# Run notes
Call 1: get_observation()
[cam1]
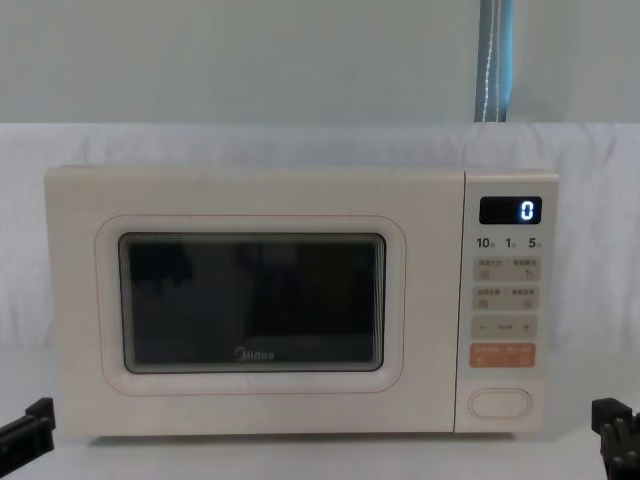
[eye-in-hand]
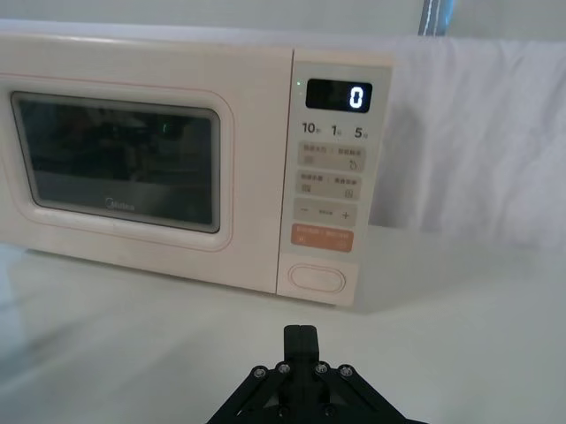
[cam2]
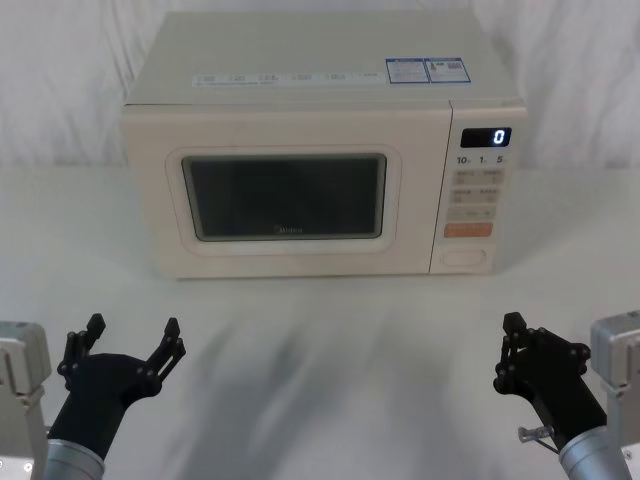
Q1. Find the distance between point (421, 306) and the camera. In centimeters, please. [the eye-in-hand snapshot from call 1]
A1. 40

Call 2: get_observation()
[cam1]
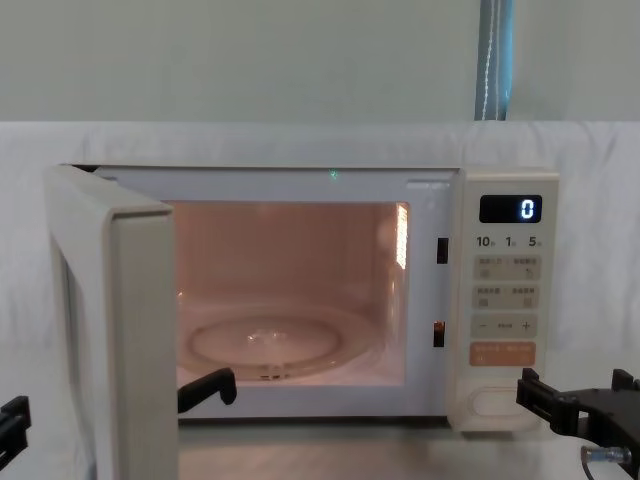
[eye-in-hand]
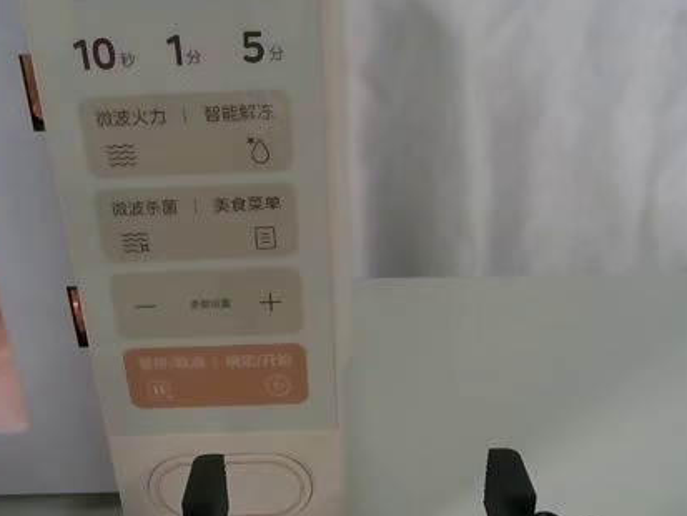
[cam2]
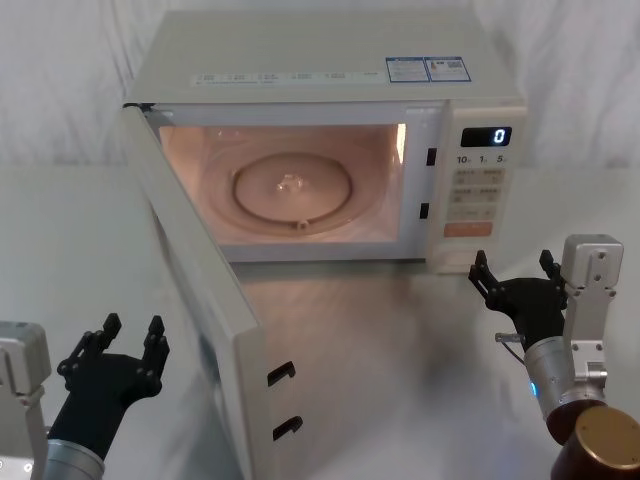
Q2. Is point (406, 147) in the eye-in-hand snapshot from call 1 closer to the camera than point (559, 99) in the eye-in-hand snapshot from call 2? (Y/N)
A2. N

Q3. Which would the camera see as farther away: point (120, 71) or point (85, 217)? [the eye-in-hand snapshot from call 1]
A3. point (85, 217)

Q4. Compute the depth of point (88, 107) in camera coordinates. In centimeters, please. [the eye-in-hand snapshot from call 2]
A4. 18

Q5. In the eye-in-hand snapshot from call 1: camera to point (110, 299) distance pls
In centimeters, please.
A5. 36

